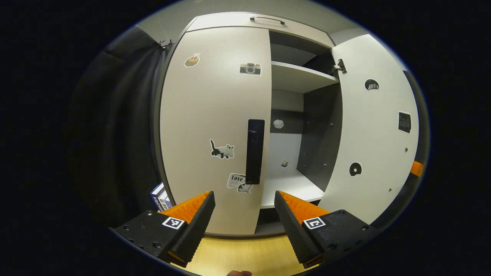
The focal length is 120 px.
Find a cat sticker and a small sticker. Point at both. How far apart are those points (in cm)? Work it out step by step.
Cat sticker: pixel (222, 152), depth ≈ 25.7 cm
Small sticker: pixel (236, 177), depth ≈ 27.0 cm
Gap across the image ≈ 7.3 cm
Depth gap = 27.0 - 25.7 = 1.3 cm
Straight-line distance = √(gap across the image² + depth gap²) = √(7.3² + 1.3²) = 7.4 cm
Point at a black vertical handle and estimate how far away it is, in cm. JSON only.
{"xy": [256, 124], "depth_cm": 21.0}
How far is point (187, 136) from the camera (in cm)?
24.7
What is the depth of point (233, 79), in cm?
23.1
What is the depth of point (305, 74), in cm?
29.5
